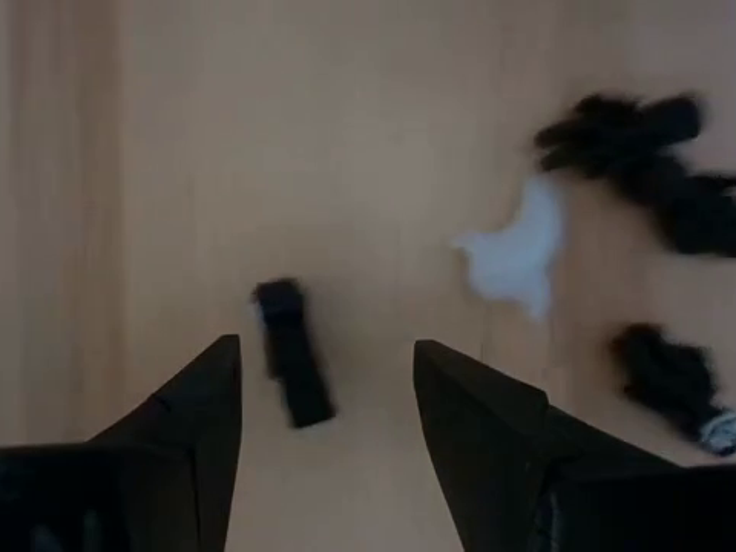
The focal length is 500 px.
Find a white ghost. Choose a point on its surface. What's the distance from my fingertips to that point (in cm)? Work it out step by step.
Where the fingertips would meet: at (354, 367), depth ≈ 11.0 cm
White ghost: at (508, 253), depth ≈ 12.0 cm
Ahead = object depth - fingertip depth = 12.0 - 11.0 = 1.0 cm
Right of the fingertips ≈ 3.8 cm
Down from the fingertips ≈ -2.6 cm
Distance = sqrt(ahead^2 + right^2 + down^2) = sqrt(1.0^2 + 3.8^2 + (-2.6)^2) = 4.7 cm
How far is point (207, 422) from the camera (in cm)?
7.0
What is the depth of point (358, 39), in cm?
12.0
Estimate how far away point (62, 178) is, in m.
0.122
